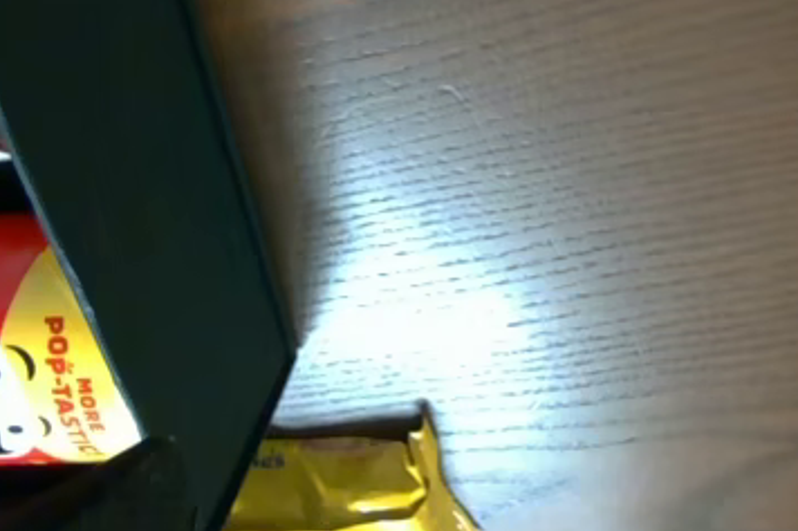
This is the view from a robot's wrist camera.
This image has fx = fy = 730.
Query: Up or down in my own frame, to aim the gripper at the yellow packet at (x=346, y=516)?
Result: down
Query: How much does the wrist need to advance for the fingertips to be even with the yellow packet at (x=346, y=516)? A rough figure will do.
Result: 11 centimeters
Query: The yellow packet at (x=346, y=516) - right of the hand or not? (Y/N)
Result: N
